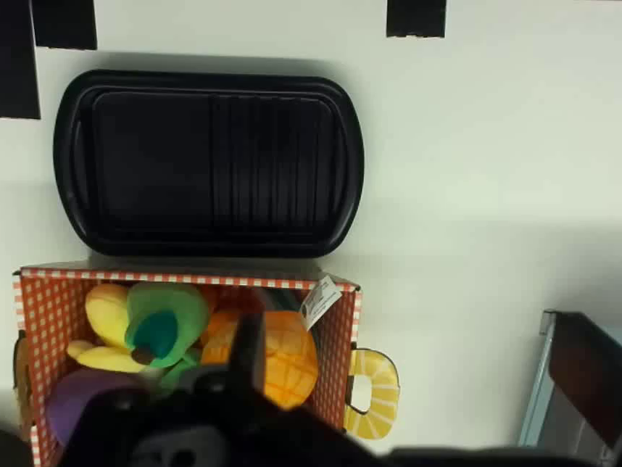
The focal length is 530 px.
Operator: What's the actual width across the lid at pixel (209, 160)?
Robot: Just about 15.4 cm.
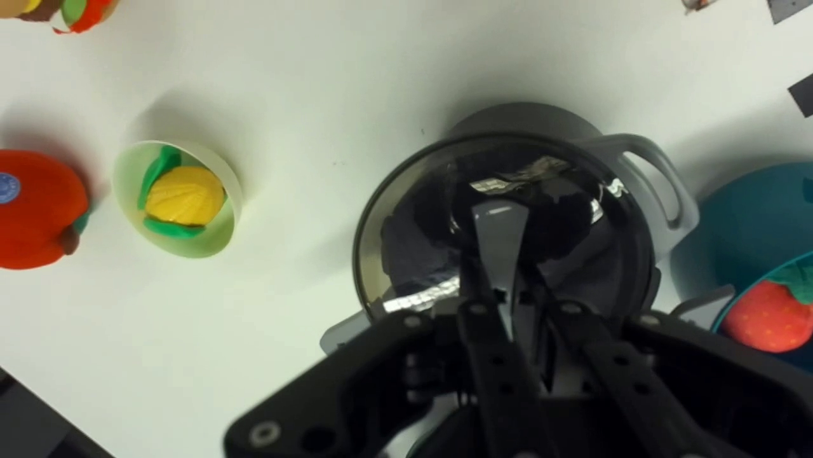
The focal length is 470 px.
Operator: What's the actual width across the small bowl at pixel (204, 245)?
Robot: Just about 8.0 cm.
